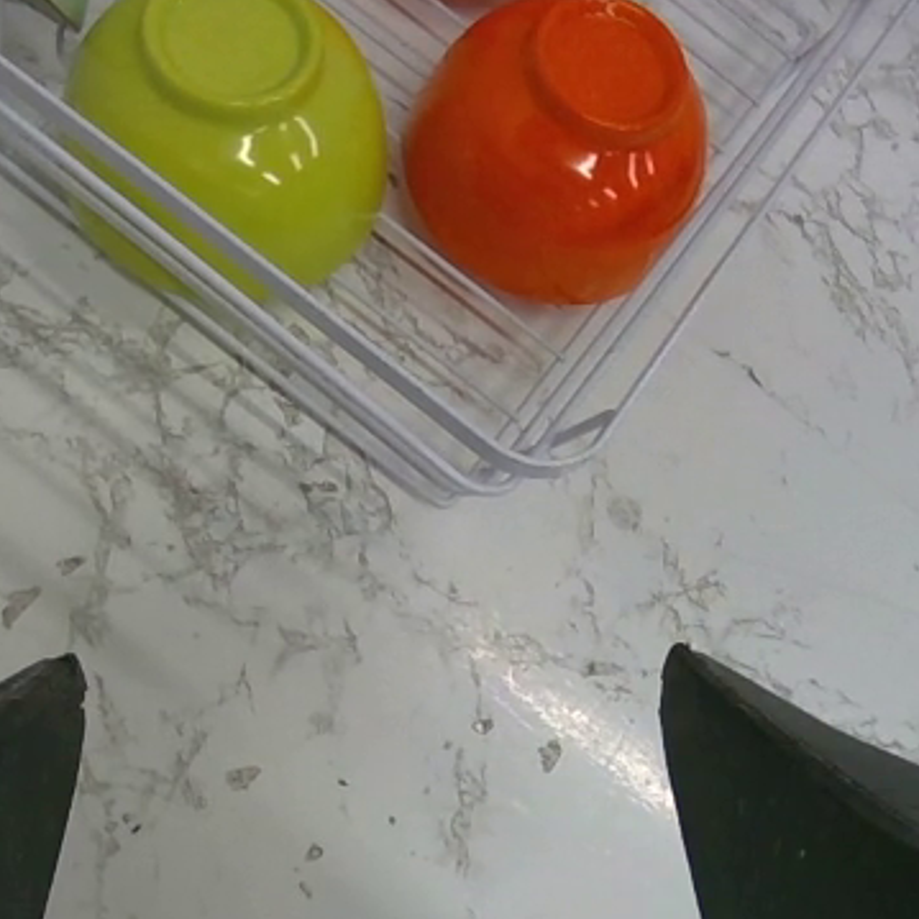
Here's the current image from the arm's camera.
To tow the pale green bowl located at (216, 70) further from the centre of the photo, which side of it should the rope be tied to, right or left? Left.
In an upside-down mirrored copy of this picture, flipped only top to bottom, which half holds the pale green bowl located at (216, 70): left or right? Left.
